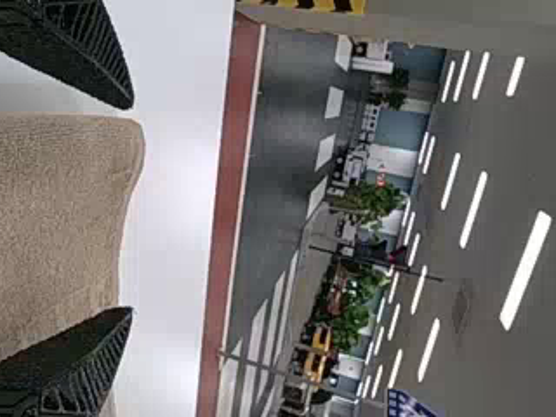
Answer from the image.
Relative to the camera, the spot at pixel (322, 73) sits at a depth of 5.48 m.
A straight line from the spot at pixel (403, 115) to the spot at pixel (35, 120) would be 14.33 m long.
The spot at pixel (148, 167) and the spot at pixel (322, 73) sit about 5.52 m from each other.
From the viewpoint of this photo, the spot at pixel (148, 167) is 0.36 m away.
